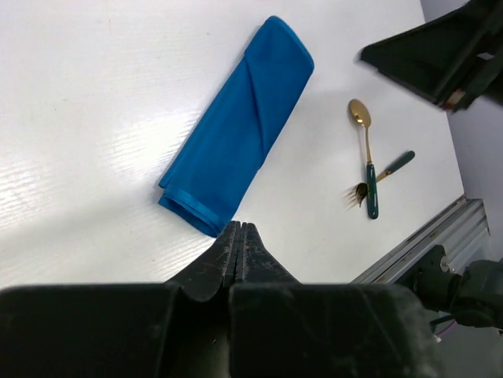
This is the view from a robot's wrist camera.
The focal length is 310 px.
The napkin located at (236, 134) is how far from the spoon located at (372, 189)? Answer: ~9.6 in.
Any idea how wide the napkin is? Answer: ~3.2 in.
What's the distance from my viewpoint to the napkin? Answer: ~12.8 in.
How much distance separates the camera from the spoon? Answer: ~18.1 in.
